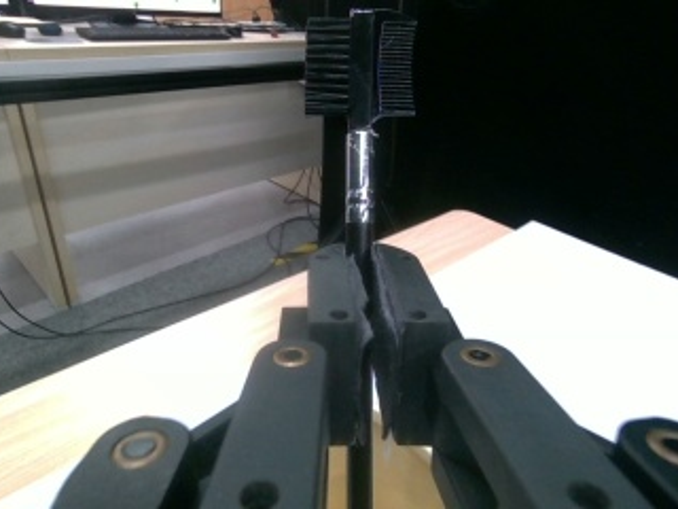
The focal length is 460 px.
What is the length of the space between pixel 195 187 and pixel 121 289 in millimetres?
418

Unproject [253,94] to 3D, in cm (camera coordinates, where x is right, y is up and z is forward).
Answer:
(-29.1, 53.9, 153.6)

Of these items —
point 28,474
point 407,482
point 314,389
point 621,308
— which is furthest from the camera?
point 621,308

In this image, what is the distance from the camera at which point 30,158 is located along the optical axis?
110.2cm

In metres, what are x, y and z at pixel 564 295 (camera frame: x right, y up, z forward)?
(0.216, -0.040, 0.452)

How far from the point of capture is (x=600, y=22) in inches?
33.86

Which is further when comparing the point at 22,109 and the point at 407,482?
the point at 22,109

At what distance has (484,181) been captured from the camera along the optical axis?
3.826 feet

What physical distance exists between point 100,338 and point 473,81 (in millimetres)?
1214

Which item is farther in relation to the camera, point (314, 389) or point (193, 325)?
point (193, 325)

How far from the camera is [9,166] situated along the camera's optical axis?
1074 mm

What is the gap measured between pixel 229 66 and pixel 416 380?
1036 millimetres

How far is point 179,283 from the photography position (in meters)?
1.564

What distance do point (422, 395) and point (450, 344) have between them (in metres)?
0.011

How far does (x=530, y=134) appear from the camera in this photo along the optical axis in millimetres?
1035

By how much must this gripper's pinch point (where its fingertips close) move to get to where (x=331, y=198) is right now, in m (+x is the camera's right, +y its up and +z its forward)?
(-0.029, 0.184, 1.334)

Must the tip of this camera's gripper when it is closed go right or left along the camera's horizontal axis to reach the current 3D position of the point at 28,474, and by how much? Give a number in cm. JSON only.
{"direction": "left", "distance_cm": 18.6}

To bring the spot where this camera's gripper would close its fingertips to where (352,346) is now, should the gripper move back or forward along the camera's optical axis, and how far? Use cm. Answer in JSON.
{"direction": "back", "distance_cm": 3.6}

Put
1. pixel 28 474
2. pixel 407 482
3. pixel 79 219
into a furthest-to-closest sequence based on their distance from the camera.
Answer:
1. pixel 79 219
2. pixel 28 474
3. pixel 407 482

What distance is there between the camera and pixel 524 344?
1.252 feet

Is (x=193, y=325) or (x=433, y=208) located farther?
(x=433, y=208)

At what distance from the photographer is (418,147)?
131.6 cm

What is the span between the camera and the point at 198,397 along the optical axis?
0.996 feet

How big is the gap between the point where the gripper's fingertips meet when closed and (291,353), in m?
0.044

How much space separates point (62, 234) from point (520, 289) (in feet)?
4.073

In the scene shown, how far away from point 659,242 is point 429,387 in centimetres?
99.7

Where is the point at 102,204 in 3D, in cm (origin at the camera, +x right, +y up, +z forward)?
(-68.6, 14.4, 129.7)
